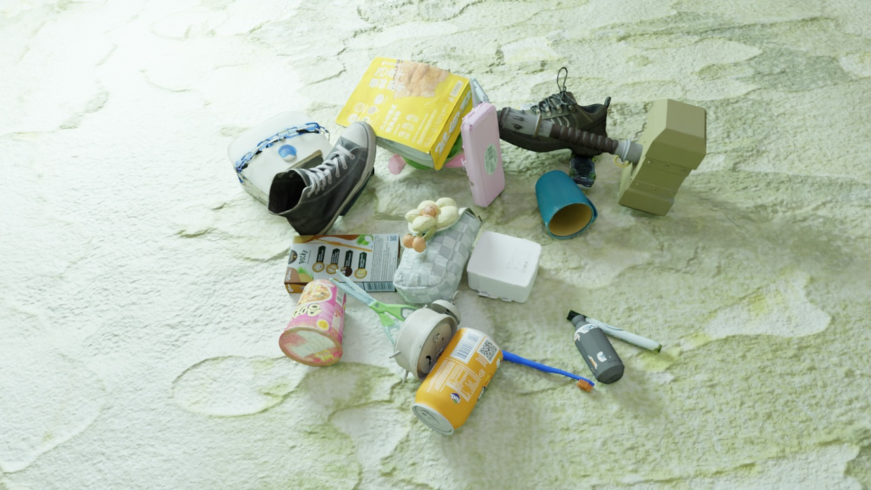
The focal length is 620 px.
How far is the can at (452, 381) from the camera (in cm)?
89.5
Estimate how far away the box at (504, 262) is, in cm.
103.5
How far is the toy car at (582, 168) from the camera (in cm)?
116.8
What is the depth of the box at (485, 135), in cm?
110.3
